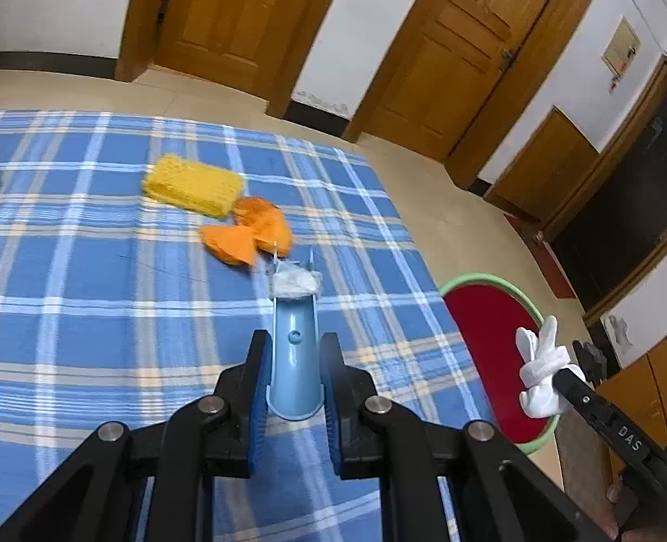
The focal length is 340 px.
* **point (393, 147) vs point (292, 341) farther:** Point (393, 147).
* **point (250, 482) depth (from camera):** 15.5 centimeters.
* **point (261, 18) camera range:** 138.8 centimeters.
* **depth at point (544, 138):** 181.9 centimeters.
